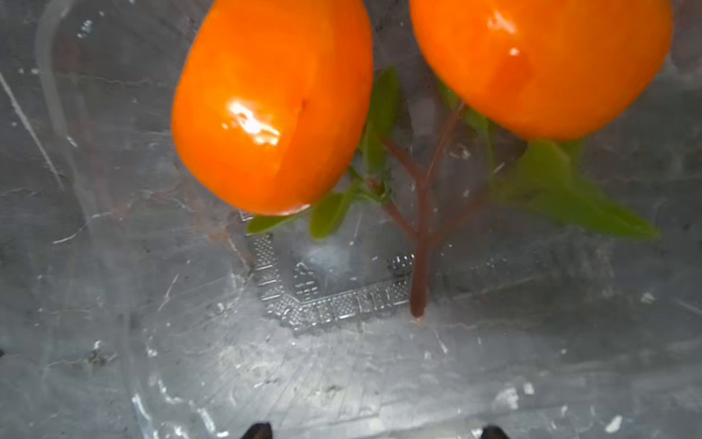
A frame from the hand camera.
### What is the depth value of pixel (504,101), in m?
Its depth is about 0.091 metres.

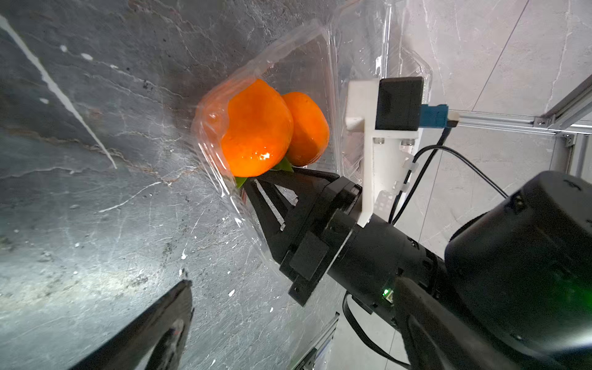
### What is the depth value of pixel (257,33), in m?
Its depth is about 0.172 metres.

